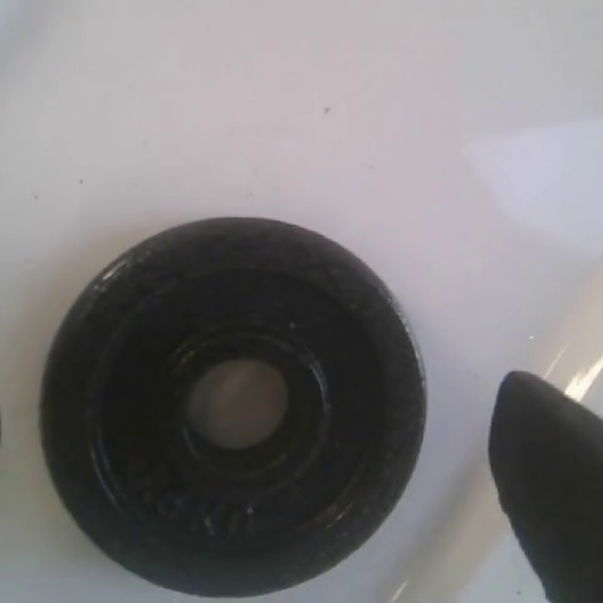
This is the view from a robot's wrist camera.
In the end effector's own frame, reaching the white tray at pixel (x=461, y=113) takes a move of 5.2 cm right, 5.5 cm up and 5.9 cm forward.
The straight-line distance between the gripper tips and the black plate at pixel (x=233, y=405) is 2.9 cm.
